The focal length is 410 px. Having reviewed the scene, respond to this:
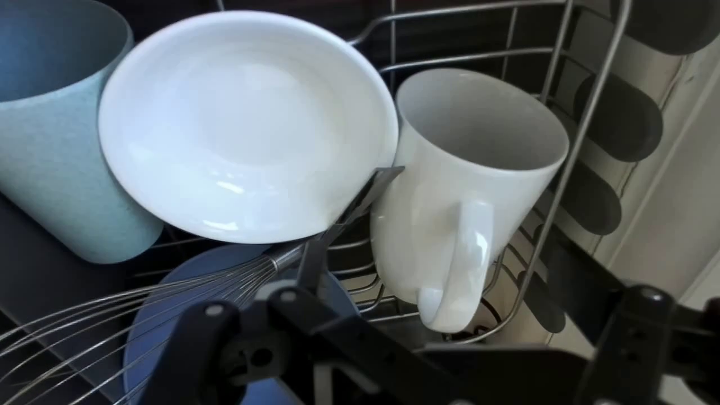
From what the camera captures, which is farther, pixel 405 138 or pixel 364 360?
pixel 405 138

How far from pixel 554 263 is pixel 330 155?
127 mm

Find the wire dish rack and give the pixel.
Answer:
(552, 57)

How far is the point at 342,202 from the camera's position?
238mm

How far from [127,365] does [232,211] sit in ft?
0.465

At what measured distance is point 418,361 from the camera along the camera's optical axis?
0.081 metres

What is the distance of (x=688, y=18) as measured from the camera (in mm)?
178

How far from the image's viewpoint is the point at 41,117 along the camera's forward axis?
16.0cm

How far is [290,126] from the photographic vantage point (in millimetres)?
219

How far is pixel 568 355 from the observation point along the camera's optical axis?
9.4 centimetres

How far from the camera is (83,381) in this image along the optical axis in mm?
249

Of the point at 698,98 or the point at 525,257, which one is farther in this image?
the point at 525,257

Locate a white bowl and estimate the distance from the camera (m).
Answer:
(248,125), 0.214 m

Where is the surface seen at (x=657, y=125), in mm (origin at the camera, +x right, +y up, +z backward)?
(147, 39, -205)

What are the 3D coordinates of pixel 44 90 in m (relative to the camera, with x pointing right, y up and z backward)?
(-0.163, 0.059, -0.212)

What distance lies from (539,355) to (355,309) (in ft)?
0.686

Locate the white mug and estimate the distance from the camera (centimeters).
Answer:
(462,192), 20.0 centimeters

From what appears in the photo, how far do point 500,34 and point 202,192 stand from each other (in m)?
0.199

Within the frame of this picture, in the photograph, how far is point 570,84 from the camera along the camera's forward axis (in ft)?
0.826

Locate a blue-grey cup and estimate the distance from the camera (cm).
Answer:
(50,113), 16.1 cm
